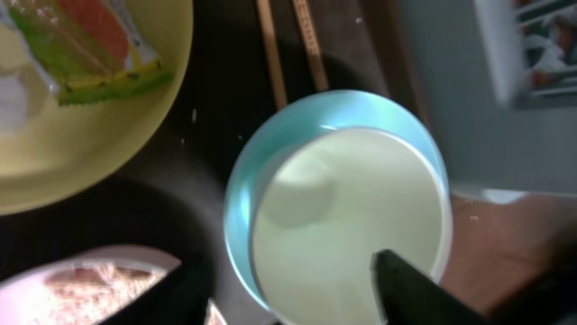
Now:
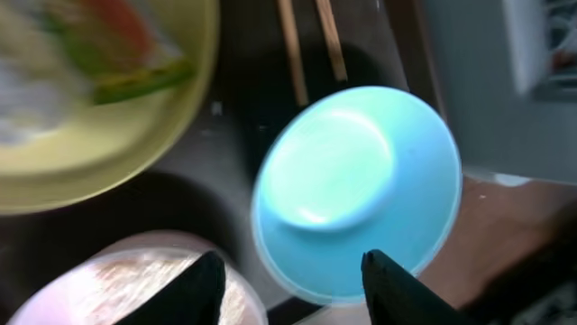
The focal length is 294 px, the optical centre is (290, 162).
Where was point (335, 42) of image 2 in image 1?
[316, 54]
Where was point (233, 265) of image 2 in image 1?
hidden
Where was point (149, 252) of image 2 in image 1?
[107, 267]
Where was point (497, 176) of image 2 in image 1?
[487, 192]
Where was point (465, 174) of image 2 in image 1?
[453, 191]
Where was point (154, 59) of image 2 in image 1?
[127, 62]
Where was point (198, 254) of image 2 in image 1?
[167, 269]
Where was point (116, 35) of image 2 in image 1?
[88, 37]
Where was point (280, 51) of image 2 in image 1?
[259, 61]
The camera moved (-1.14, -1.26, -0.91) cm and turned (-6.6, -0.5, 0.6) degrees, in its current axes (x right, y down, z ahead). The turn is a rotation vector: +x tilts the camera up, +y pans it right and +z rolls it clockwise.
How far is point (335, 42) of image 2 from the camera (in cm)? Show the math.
In image 1: (316, 54)
Lens distortion: small
Without the rotation = (316, 54) rotated by (6.6, 0.5, -0.6) degrees = (319, 13)
Disparity in y = 13 - 42 = -29 px
Pixels from centre = 13 - 162 = -149 px
Depth = (focal length * move down - pixels from centre * move ahead) / disparity = (294 * (-1.26) - (-149) * (-0.91)) / (-29) = (-370.44 - 135.59) / (-29) = -506.03 / (-29) = 17.4 cm
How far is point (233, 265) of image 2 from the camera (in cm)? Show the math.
In image 1: hidden, so can't triangulate
Estimated depth ≈ 19.2 cm
